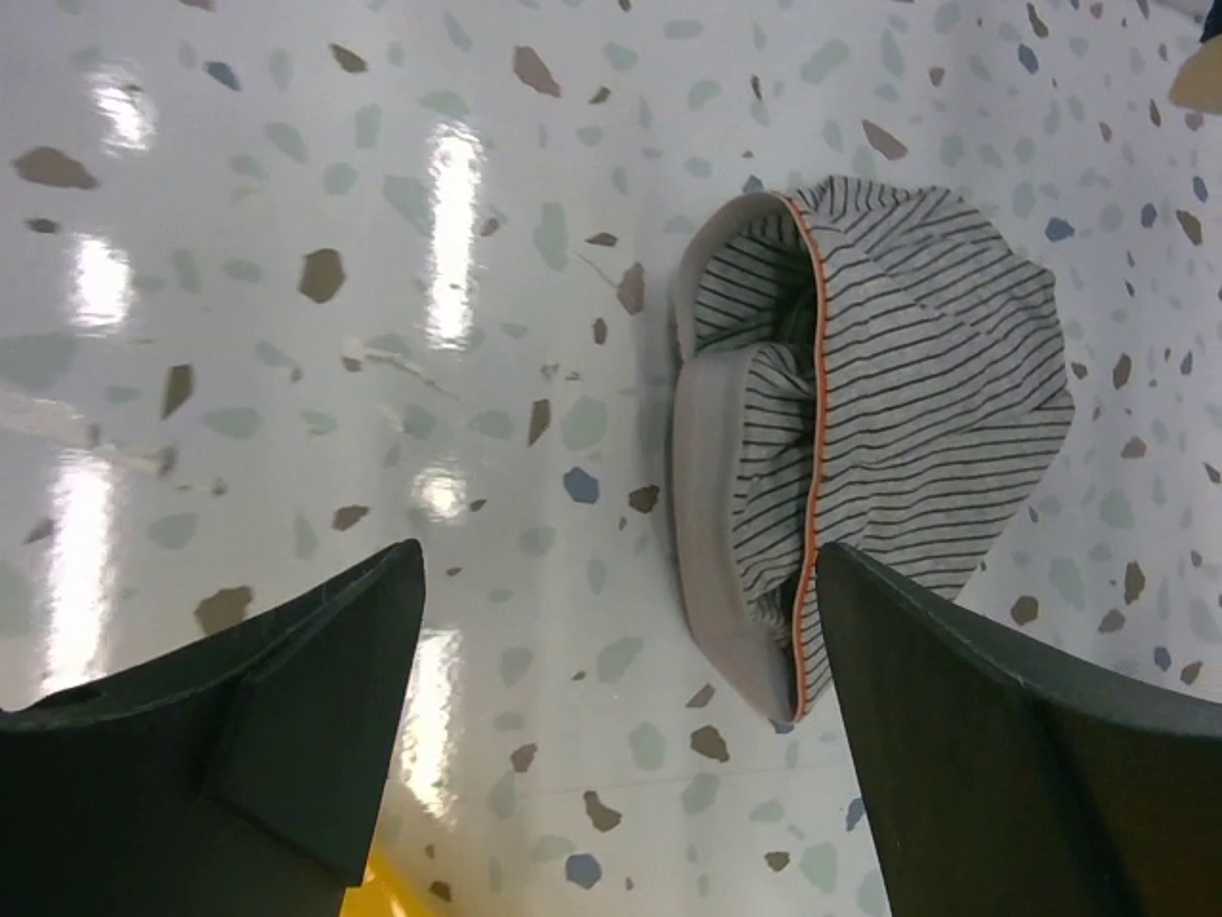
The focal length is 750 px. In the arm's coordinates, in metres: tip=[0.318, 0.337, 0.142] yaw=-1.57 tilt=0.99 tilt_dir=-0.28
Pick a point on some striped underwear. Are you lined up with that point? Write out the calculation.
Striped underwear: at (879, 423)
Where the gripper would land if lowered straight down: (477, 538)
Gap right in the picture ≈ 0.127 m
Gap up in the picture ≈ 0.042 m
Picture right, in the arm's axes = (cos(yaw), sin(yaw)) = (cos(-1.57), sin(-1.57)) = (0.001, -1.000)
Picture up, in the arm's axes = (-sin(yaw), cos(yaw)) = (1.000, 0.001)
Move = gap right × picture right + gap up × picture up = 0.127 × (0.001, -1.000) + 0.042 × (1.000, 0.001) = (0.042, -0.127) m
Goal = tip + move = (0.318, 0.337) + (0.042, -0.127) = (0.360, 0.210) m
Length of the move = √(0.042² + (-0.127)²) = 0.134 m
Lined up (within 0.02 m)? 0.134 ≥ 0.02, so no
